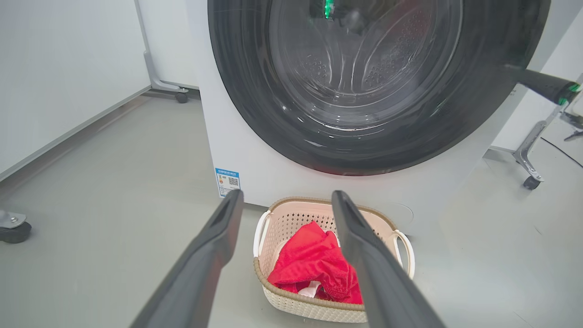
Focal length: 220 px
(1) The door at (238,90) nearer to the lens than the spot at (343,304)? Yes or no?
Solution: No
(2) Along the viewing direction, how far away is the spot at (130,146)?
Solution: The distance from the camera to the spot at (130,146) is 31.4 in.
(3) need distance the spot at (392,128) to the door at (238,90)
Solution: The real-world distance between the spot at (392,128) and the door at (238,90) is approximately 11.2 in.
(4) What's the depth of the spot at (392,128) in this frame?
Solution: The spot at (392,128) has a depth from the camera of 15.8 in.
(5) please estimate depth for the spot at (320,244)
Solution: The range from the camera to the spot at (320,244) is 16.7 in.
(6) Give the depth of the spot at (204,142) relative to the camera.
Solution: The depth of the spot at (204,142) is 33.7 in.
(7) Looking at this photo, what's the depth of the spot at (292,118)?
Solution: The estimated depth of the spot at (292,118) from the camera is 17.4 in.
